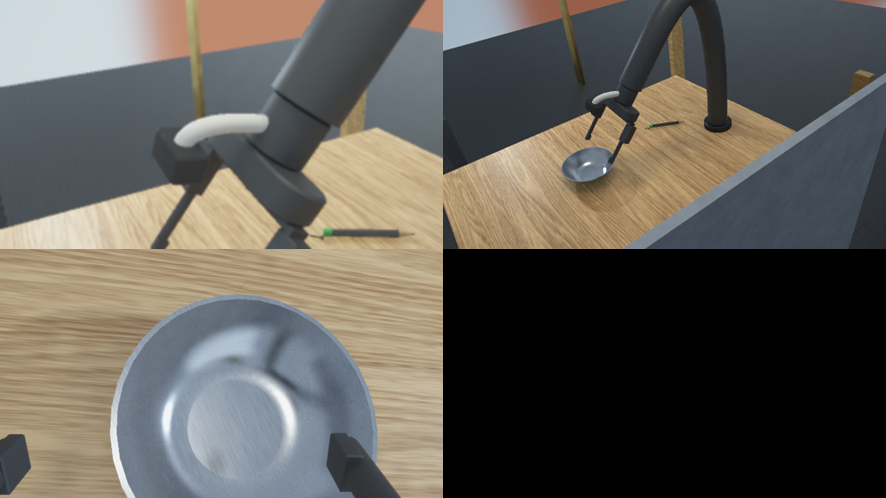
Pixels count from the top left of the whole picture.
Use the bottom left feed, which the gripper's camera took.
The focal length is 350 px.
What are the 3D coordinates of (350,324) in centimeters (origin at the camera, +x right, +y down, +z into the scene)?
(9.8, -3.7, 26.9)

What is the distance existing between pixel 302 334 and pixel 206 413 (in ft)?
0.258

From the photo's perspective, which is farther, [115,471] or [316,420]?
[316,420]

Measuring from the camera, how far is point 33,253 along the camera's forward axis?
22.9 centimetres

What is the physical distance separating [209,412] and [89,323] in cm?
9.7

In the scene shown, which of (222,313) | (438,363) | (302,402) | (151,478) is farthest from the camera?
(438,363)

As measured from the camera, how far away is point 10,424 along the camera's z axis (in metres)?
0.201

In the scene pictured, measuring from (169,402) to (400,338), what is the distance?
18.8 centimetres

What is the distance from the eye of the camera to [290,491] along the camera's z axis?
8.46 inches

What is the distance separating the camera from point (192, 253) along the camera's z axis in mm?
254

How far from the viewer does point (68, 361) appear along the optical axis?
8.53 inches

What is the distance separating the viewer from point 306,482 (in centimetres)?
21.5

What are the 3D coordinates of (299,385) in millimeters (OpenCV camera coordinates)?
(52, 7, 233)

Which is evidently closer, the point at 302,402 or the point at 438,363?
the point at 302,402

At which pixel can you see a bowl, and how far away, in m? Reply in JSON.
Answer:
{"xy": [236, 409], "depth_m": 0.229}

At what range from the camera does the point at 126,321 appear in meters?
0.231

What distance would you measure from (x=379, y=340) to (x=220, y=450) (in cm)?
15.1

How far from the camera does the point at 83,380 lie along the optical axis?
21.6 centimetres
